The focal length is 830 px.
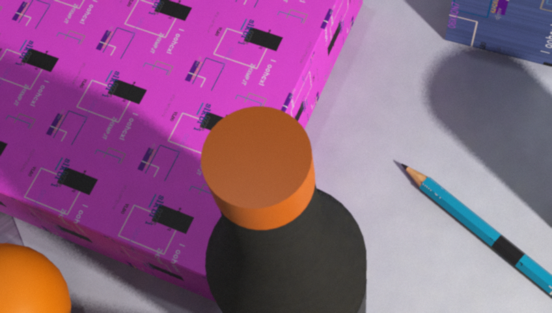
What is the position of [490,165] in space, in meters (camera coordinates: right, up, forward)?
(0.119, -0.005, 0.460)

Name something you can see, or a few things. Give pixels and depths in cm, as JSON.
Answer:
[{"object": "bottle", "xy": [277, 222], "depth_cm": 22.7}]

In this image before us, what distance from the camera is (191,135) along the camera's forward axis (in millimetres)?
424

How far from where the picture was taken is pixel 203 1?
1.499 ft

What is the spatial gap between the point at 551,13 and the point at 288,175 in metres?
0.273

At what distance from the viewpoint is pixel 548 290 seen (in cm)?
42.4

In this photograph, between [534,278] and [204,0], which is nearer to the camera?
[534,278]

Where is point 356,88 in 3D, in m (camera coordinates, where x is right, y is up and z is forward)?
(0.047, 0.040, 0.488)

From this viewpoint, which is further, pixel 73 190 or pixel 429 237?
pixel 429 237

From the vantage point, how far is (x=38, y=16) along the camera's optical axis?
463 mm

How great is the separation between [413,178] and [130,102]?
0.159 m

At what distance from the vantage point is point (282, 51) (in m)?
0.439

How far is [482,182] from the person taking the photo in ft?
1.498

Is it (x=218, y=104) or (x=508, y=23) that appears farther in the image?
(x=508, y=23)

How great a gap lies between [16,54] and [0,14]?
0.097ft

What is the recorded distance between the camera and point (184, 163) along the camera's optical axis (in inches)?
16.45

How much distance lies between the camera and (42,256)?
42.2 centimetres

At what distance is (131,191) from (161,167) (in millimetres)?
19
